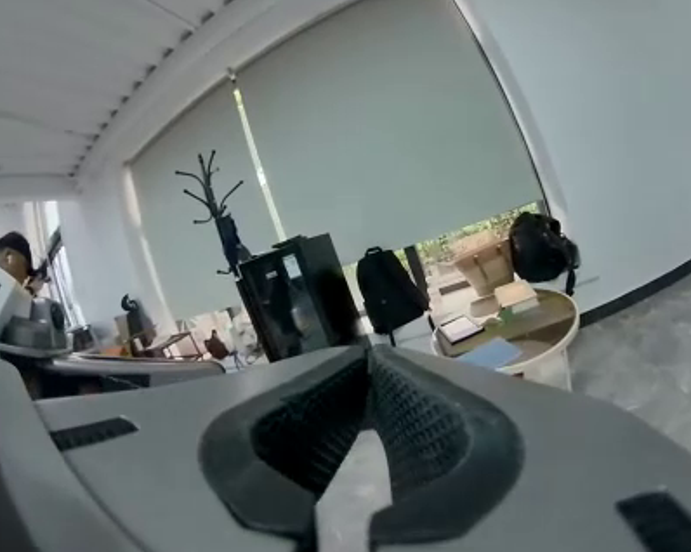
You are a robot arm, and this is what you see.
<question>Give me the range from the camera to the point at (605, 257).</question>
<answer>Approximately 1121 millimeters.</answer>
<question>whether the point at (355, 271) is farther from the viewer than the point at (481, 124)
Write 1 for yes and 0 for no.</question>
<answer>1</answer>
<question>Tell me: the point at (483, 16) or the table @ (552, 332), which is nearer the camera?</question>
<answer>Looks like the table @ (552, 332).</answer>
